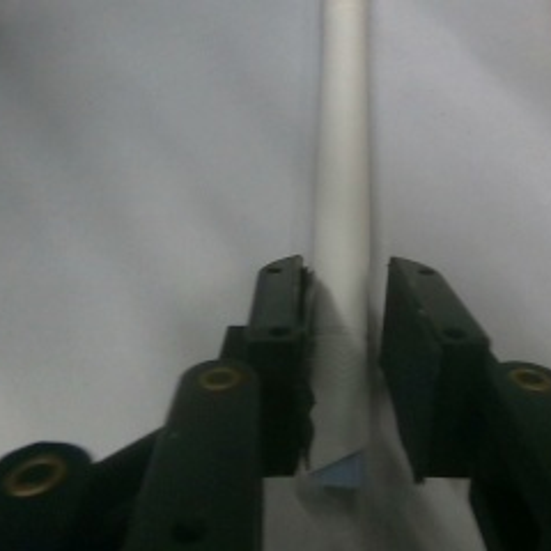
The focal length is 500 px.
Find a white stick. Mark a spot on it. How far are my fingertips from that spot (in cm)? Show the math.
Where the fingertips would meet: pixel (335, 304), depth ≈ 11.2 cm
White stick: pixel (340, 235), depth ≈ 10.0 cm
Forward = object depth - fingertip depth = 10.0 - 11.2 = -1.2 cm
Right of the fingertips ≈ 0.0 cm
Down from the fingertips ≈ -1.4 cm
Straight-line distance = √(forward² + right² + down²) = √((-1.2)² + 0.0² + (-1.4)²) = 1.8 cm
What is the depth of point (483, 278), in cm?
11.7
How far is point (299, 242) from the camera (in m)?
0.12
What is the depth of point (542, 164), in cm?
12.9
